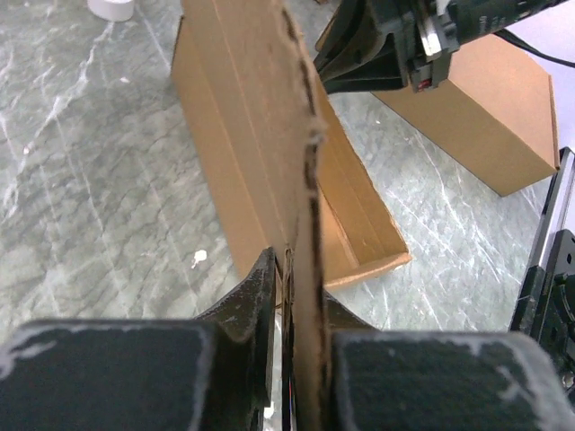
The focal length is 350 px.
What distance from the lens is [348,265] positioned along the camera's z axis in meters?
0.255

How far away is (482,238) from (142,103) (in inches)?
12.67

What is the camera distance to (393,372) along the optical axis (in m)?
0.035

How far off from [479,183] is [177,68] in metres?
0.322

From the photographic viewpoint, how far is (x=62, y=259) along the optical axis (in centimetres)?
17.7

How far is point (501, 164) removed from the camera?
1.165 ft

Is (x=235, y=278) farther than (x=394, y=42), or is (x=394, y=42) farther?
(x=235, y=278)

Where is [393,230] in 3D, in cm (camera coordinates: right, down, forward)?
(7.0, 0.8, 23.1)

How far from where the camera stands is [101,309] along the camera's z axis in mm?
176

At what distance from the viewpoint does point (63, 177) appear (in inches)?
7.59

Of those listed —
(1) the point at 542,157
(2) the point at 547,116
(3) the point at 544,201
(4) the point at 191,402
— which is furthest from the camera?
(3) the point at 544,201

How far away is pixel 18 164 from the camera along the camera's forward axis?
7.30 inches

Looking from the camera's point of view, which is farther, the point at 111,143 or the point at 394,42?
the point at 111,143

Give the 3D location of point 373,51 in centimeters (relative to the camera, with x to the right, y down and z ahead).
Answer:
(4.8, -9.1, 19.2)

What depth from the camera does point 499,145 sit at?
341 mm

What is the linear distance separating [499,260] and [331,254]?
0.196m

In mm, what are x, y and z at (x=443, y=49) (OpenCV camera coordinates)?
(75, -81, 167)

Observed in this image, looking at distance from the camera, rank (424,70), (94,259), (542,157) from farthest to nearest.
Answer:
(542,157)
(424,70)
(94,259)

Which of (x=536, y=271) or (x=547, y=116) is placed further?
(x=547, y=116)

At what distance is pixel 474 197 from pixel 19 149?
1.256 feet

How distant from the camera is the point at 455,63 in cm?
32.8

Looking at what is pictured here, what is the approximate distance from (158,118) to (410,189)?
0.220m

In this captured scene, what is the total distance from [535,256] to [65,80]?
17.63 inches
